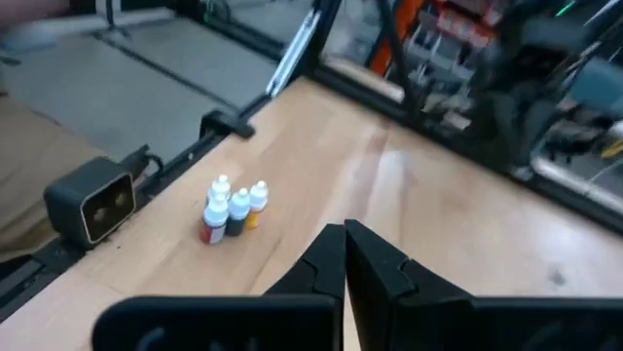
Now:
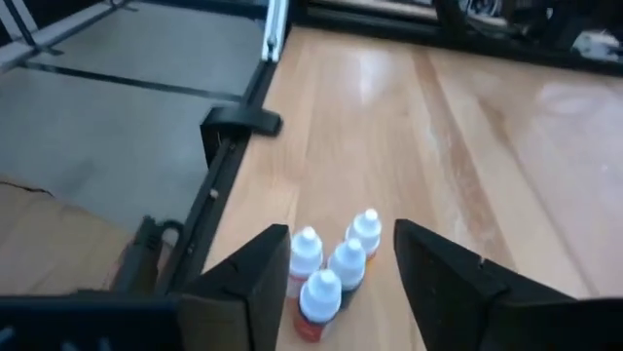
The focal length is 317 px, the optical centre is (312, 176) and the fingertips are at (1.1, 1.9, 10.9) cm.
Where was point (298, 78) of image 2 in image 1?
[282, 111]
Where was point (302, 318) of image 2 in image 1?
[203, 223]
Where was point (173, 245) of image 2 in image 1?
[153, 173]
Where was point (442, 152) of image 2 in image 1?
[351, 187]
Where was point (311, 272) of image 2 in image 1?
[217, 200]
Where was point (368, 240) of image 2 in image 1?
[255, 197]
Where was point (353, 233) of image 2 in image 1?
[250, 192]
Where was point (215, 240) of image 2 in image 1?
[177, 180]
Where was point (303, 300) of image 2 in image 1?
[205, 211]
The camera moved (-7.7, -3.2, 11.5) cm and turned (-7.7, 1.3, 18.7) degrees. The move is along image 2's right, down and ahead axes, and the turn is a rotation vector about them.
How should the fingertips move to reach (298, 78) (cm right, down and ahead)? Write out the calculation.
Same point in image 1: (282, 111)
Lens distortion: small
Corrected for the turn = (282, 111) rotated by (7.7, -1.3, -18.7) degrees = (247, 81)
Parallax in x = 247 - 298 = -51 px
Pixels from centre = 247 - 312 = -65 px
Depth = (focal length * move right - pixels from centre * move ahead) / parallax = (317 * (-7.7) - (-65) * 11.5) / (-51) = (-2440.9 - (-747.5)) / (-51) = -1693.4 / (-51) = 33.2 cm
Right of the camera = (x - centre x) * depth / focal length = (298 - 312) * 33.2 / 317 = -1.5 cm
Down from the camera = (y - centre y) * depth / focal length = (78 - 176) * 33.2 / 317 = -10.3 cm
Offset = (right, down, depth) - fingertips = (-1.5, -10.3, 33.2) - (1.1, 1.9, 10.9) = (-2.6, -12.2, 22.3) cm
Would closing now pinch that exact spot? no
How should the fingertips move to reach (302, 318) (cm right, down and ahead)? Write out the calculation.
Same point in image 1: (203, 223)
Lens distortion: small
Corrected for the turn = (203, 223) rotated by (7.7, -1.3, -18.7) degrees = (211, 214)
Parallax in y = 214 - 318 = -104 px
Pixels from centre = 214 - 176 = 38 px
Depth = (focal length * move down - pixels from centre * move ahead) / parallax = (317 * (-3.2) - 38 * 11.5) / (-104) = (-1014.4 - 437) / (-104) = -1451.4 / (-104) = 14.0 cm
Right of the camera = (x - centre x) * depth / focal length = (302 - 312) * 14.0 / 317 = -0.4 cm
Down from the camera = (y - centre y) * depth / focal length = (318 - 176) * 14.0 / 317 = 6.3 cm
Offset = (right, down, depth) - fingertips = (-0.4, 6.3, 14.0) - (1.1, 1.9, 10.9) = (-1.5, 4.4, 3.1) cm
Would closing now pinch that exact spot? no
